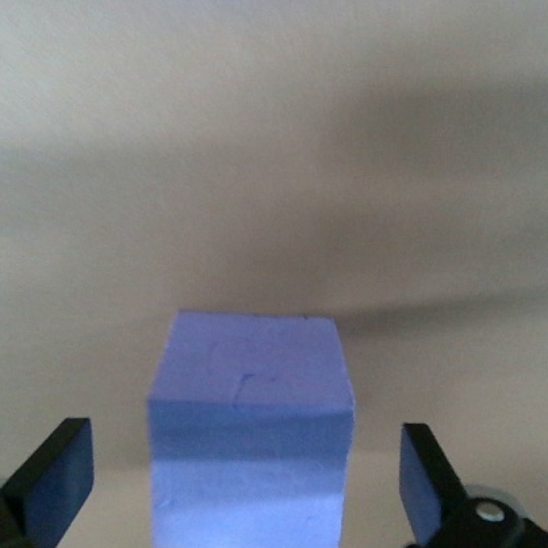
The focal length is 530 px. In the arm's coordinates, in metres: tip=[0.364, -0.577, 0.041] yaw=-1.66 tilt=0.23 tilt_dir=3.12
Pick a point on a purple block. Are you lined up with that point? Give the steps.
Purple block: pixel (250, 401)
Going straight down, the gripper lands at: (247, 449)
Offset right in the image ≈ 0.003 m
Offset up in the image ≈ 0.025 m
Image right, in the arm's axes = (cos(yaw), sin(yaw)) = (cos(-1.66), sin(-1.66)) = (-0.089, -0.996)
Image up, in the arm's axes = (-sin(yaw), cos(yaw)) = (0.996, -0.089)
Move = offset right * image right + offset up * image up = 0.003 * (-0.089, -0.996) + 0.025 * (0.996, -0.089) = (0.025, -0.005) m
New position = tip + move = (0.364, -0.577) + (0.025, -0.005) = (0.389, -0.582) m
Length of the move = sqrt(0.025^2 + (-0.005)^2) = 0.025 m
Lined up (within 0.02 m)? 0.025 >= 0.02, so no
